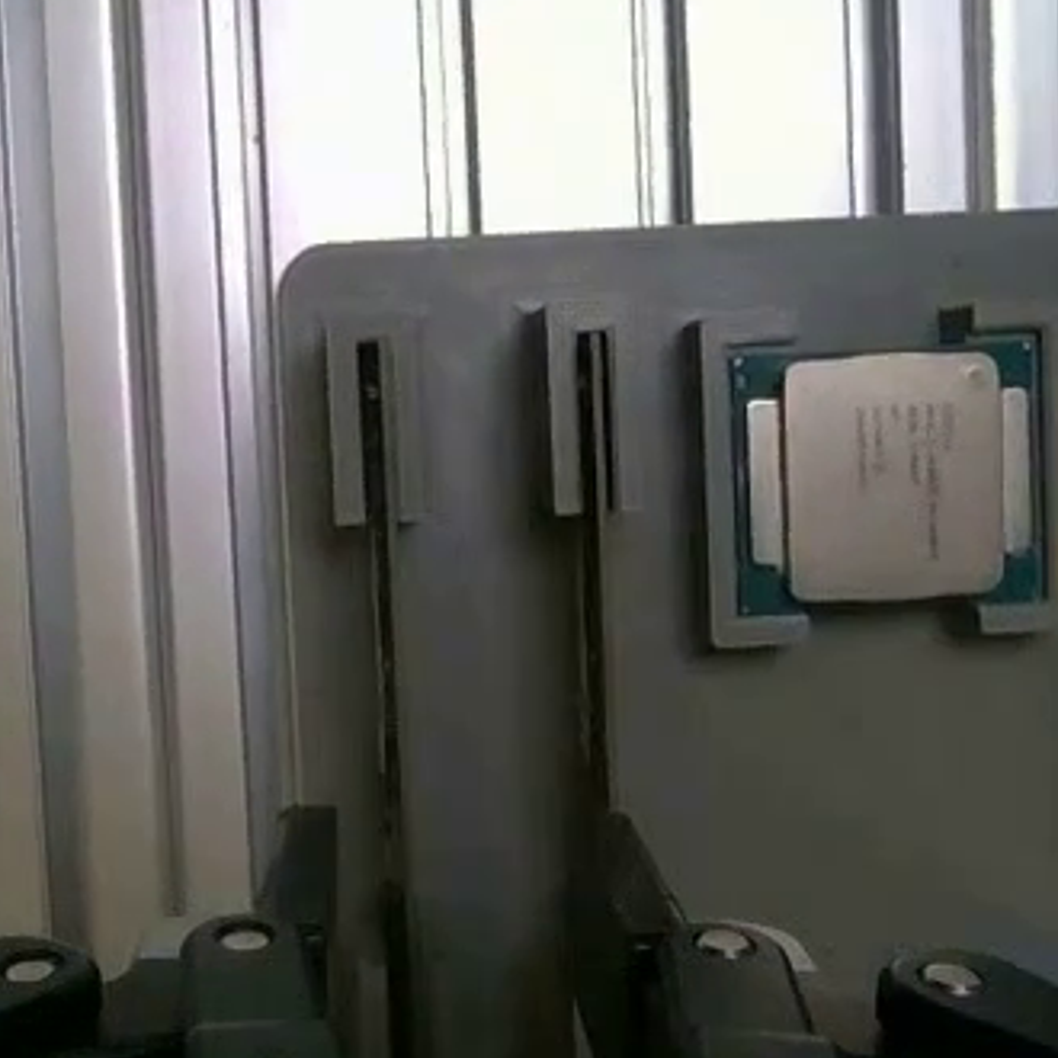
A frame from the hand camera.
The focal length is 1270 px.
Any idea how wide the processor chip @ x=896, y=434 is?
0.037 meters.
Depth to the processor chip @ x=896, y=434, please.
0.215 meters.
